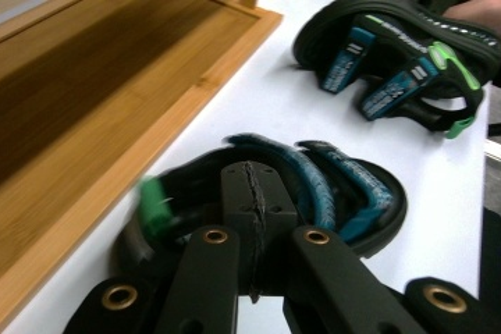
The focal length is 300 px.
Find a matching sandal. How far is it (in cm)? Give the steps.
Pixel: (404, 63)
Endpoints: (305, 25), (483, 97)
Size in pixels = √((483 - 305)² + (97 - 25)²) = 192 px
Physical size ≈ 16.4 cm
Distance = focal length · physical size / size in pixels = 300 · 16.4 / 192 = 25.6 cm
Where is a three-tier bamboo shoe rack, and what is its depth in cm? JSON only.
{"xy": [66, 105], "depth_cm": 26.3}
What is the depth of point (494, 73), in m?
0.270
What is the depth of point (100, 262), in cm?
19.7
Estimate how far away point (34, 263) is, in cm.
18.4
